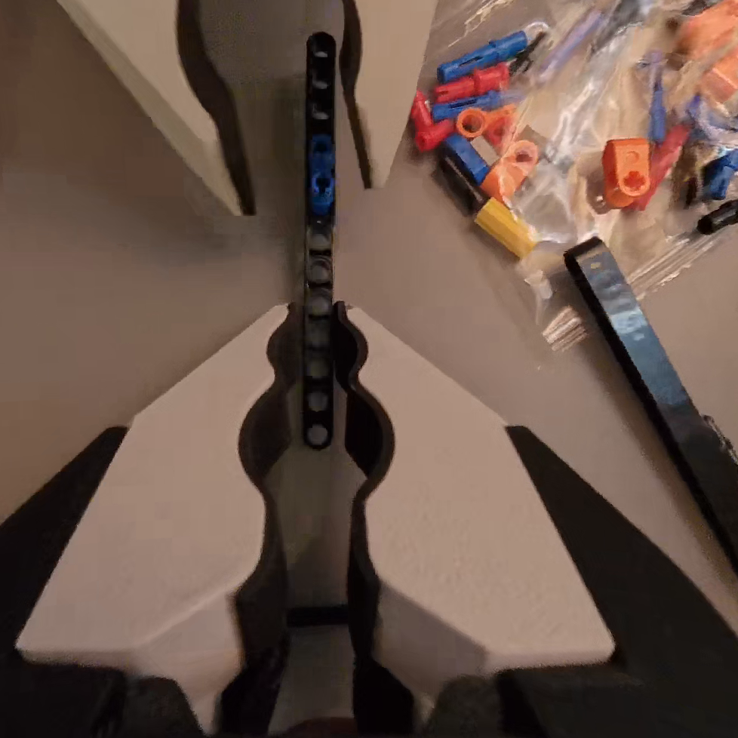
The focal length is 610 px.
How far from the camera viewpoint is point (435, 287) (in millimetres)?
161

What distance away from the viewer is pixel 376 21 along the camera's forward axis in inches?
4.17

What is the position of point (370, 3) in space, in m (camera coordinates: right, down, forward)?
(-0.001, -0.063, 0.104)

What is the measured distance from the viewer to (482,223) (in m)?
0.158

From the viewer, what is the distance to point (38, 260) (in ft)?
0.529

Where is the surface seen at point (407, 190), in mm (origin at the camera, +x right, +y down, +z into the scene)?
(9, -48, 163)

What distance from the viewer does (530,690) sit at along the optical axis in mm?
62

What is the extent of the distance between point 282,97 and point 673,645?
154 mm

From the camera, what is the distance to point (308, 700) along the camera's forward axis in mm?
151

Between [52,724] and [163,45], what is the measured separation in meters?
0.103

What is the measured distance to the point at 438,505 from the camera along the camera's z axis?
0.269 feet

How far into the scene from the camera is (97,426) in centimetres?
15.7

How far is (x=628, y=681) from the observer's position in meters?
0.064

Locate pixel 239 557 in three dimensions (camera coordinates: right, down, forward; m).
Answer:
(-0.016, 0.022, 0.072)
